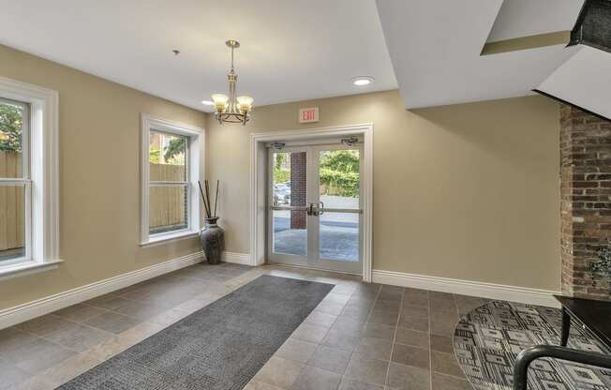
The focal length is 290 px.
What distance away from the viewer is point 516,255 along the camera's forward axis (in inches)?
132

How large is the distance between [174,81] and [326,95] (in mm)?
1965

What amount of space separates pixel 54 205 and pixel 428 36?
3.80m

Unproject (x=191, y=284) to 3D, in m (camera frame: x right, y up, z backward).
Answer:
(-1.51, -1.19, -3.86)

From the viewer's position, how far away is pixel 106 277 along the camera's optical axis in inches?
140

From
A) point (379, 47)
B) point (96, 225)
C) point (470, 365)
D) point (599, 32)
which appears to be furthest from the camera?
point (96, 225)

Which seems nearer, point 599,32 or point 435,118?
point 599,32

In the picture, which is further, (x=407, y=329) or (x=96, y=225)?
(x=96, y=225)

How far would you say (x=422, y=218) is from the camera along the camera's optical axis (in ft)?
12.3

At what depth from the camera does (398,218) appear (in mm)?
3867

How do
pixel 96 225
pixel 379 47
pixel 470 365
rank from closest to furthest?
pixel 470 365 → pixel 379 47 → pixel 96 225

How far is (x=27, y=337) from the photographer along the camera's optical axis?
2.51 metres

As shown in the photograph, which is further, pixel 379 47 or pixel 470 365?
pixel 379 47

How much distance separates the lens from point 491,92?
10.5 ft

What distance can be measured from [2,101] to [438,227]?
16.0 ft

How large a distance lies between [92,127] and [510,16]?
13.6 ft

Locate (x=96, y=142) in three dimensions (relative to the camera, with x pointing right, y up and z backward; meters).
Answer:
(-2.45, 0.61, -3.43)

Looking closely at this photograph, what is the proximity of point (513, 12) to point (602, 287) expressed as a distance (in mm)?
2780

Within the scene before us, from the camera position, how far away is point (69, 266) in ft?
10.4

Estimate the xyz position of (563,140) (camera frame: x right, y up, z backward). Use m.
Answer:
(2.76, 0.59, -3.11)

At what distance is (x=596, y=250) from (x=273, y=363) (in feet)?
10.7

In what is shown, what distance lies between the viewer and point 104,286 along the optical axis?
11.5 feet

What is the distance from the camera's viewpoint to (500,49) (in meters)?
2.24
